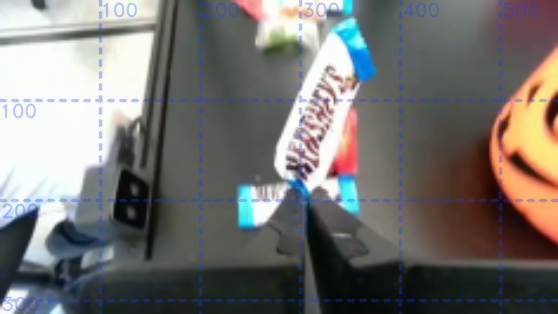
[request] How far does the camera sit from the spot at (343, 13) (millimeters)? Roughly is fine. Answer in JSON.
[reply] {"value_mm": 337}
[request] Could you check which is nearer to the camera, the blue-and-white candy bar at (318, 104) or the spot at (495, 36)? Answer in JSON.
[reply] {"value": "blue-and-white candy bar at (318, 104)"}
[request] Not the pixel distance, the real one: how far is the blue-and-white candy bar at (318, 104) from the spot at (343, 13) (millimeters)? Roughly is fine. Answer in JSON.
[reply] {"value_mm": 280}
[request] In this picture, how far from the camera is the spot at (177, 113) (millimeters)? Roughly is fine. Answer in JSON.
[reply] {"value_mm": 283}
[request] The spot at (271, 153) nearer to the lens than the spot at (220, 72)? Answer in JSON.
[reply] {"value": true}
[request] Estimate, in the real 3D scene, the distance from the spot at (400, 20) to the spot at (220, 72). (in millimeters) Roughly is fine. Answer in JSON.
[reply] {"value_mm": 217}
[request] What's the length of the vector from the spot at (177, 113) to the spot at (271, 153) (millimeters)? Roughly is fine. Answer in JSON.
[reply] {"value_mm": 106}
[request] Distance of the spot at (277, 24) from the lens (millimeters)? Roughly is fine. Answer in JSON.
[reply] {"value_mm": 309}
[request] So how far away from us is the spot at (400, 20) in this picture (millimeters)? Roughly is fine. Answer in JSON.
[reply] {"value_mm": 329}
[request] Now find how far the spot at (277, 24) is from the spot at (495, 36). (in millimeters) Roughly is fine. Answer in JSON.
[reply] {"value_mm": 240}
